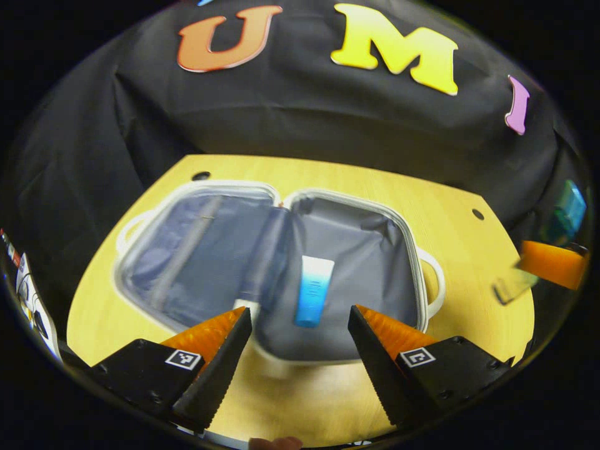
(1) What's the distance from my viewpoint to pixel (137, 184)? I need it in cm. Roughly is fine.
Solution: about 52 centimetres
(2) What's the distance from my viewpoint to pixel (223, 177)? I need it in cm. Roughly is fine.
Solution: about 46 centimetres
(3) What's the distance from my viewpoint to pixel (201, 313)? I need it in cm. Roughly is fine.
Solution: about 18 centimetres
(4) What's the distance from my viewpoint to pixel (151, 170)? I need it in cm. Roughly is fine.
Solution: about 55 centimetres
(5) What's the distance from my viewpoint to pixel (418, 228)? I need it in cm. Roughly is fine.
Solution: about 39 centimetres
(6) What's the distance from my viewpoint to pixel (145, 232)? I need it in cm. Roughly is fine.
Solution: about 24 centimetres
